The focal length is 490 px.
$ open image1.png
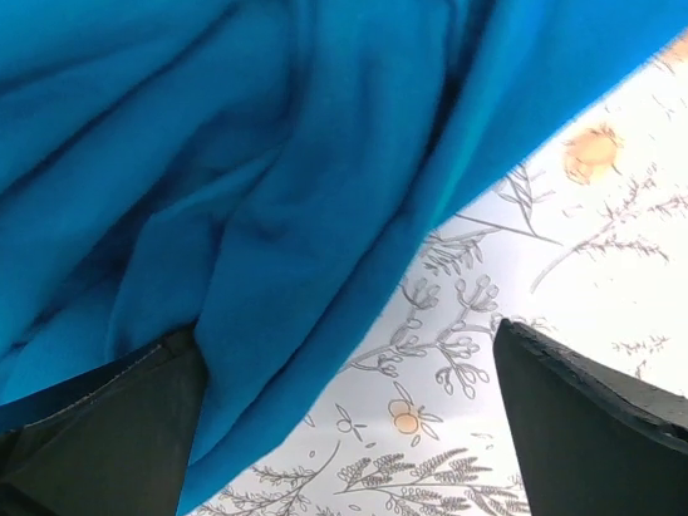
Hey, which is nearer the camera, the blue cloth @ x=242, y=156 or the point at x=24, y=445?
the point at x=24, y=445
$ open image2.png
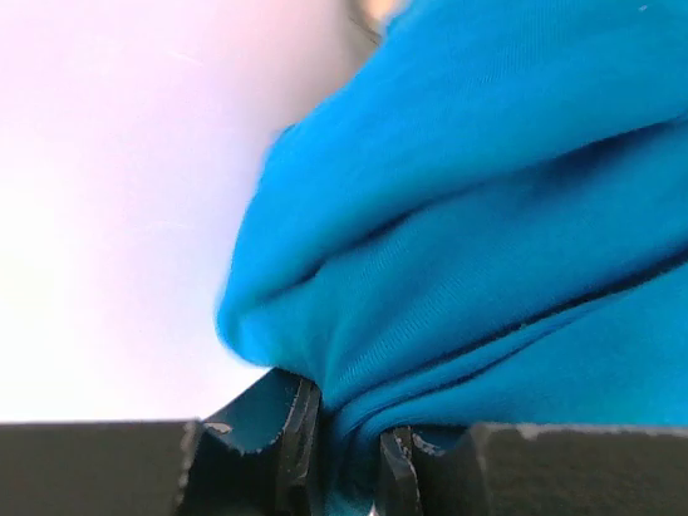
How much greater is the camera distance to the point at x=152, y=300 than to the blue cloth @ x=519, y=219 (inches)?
approx. 6.4 inches
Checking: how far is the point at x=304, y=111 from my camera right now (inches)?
approx. 12.0 inches
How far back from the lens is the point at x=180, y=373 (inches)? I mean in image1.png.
approx. 4.9 inches
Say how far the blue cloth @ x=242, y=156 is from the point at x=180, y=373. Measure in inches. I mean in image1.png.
approx. 2.9 inches
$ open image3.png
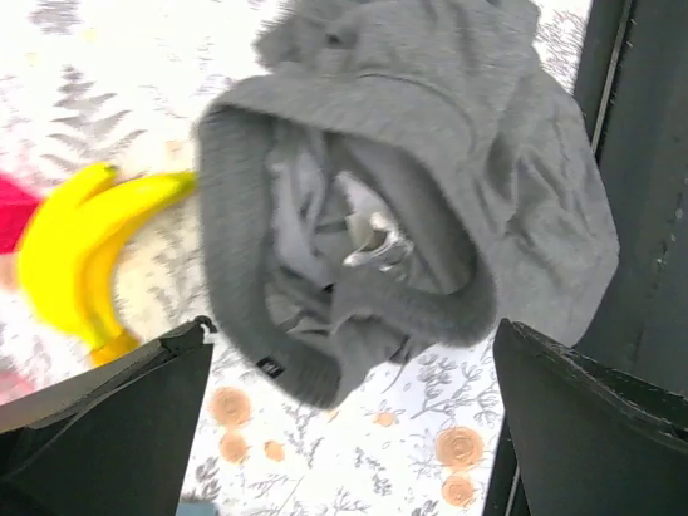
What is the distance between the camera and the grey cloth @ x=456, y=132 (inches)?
approx. 10.0 inches
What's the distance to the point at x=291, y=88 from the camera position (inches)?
approx. 11.4 inches
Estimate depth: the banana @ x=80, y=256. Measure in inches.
approx. 14.3 inches
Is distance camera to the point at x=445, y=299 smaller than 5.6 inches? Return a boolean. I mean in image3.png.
false
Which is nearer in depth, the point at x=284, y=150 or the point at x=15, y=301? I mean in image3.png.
the point at x=284, y=150
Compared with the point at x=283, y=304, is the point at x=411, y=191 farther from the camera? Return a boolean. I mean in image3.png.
false
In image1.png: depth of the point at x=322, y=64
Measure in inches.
approx. 5.8 inches
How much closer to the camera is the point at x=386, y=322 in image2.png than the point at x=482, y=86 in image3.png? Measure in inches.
7.0 inches
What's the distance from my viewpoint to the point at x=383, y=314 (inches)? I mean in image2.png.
approx. 3.6 inches
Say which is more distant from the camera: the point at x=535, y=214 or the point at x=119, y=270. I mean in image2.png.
the point at x=119, y=270
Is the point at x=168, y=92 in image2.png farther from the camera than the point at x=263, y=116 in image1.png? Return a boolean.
true
